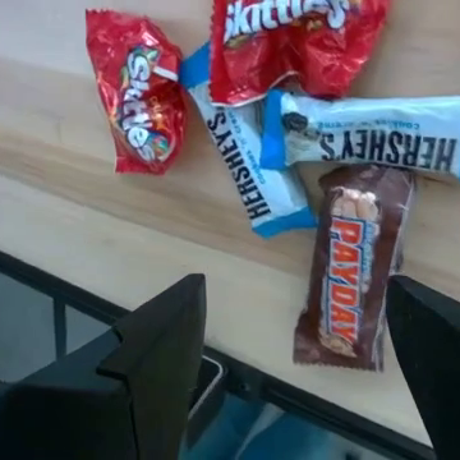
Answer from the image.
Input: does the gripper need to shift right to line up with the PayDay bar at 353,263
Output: Yes
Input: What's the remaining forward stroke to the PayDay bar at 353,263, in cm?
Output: 5.8 cm
